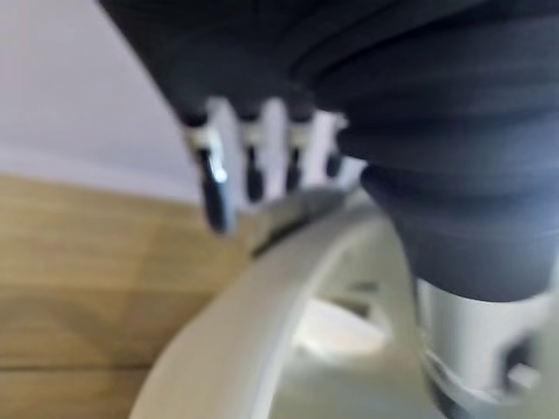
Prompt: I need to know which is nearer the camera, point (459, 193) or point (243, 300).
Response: Point (459, 193)

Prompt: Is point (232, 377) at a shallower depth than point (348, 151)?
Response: No

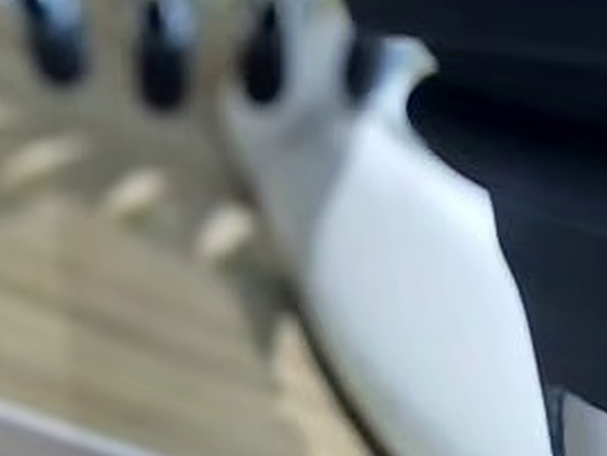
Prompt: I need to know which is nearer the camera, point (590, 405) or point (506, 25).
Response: Point (506, 25)

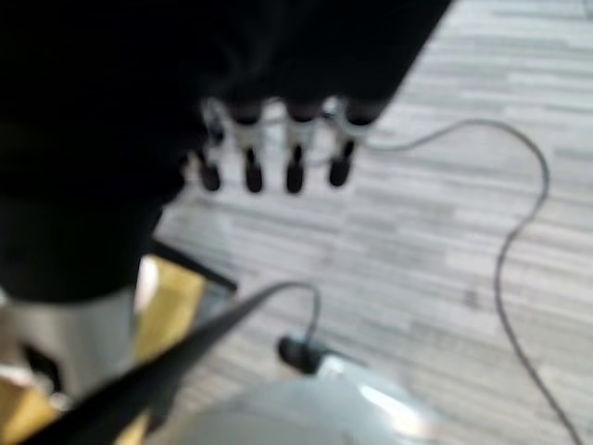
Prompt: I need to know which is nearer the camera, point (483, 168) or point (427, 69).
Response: Point (483, 168)

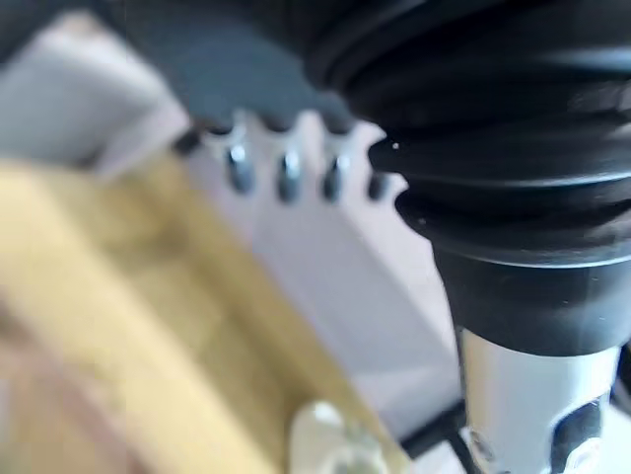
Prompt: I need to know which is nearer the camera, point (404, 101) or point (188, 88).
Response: Point (404, 101)

